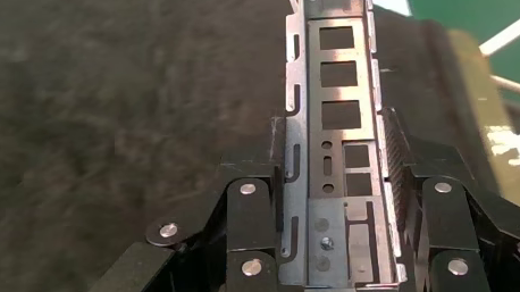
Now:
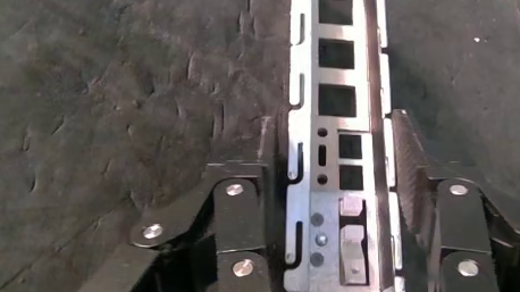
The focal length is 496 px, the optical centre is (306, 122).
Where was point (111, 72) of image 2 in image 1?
[44, 161]
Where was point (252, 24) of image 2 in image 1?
[172, 94]
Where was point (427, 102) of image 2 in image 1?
hidden
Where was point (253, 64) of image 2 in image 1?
[177, 130]
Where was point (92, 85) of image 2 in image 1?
[27, 177]
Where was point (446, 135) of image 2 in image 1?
hidden
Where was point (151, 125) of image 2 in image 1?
[87, 204]
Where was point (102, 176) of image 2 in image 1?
[47, 258]
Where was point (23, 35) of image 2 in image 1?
out of view
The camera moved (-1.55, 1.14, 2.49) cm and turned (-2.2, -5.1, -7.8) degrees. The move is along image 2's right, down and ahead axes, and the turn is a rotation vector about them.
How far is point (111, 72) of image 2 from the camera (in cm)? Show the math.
Same point in image 1: (44, 161)
Lens distortion: small
Corrected for the turn = (44, 161) rotated by (2.2, 5.1, 7.8) degrees = (97, 109)
Shift in y = 109 - 72 = 37 px
Pixels from centre = 109 - 122 = -13 px
Depth = (focal length * move down - pixels from centre * move ahead) / shift = (496 * 1.14 - (-13) * 2.49) / 37 = (565.44 - (-32.37)) / 37 = 597.81 / 37 = 16.2 cm
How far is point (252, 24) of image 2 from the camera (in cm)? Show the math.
Same point in image 1: (172, 94)
Lens distortion: small
Corrected for the turn = (172, 94) rotated by (2.2, 5.1, 7.8) degrees = (224, 61)
Shift in y = 61 - 24 = 37 px
Pixels from centre = 61 - 122 = -61 px
Depth = (focal length * move down - pixels from centre * move ahead) / shift = (496 * 1.14 - (-61) * 2.49) / 37 = (565.44 - (-151.89)) / 37 = 717.33 / 37 = 19.4 cm
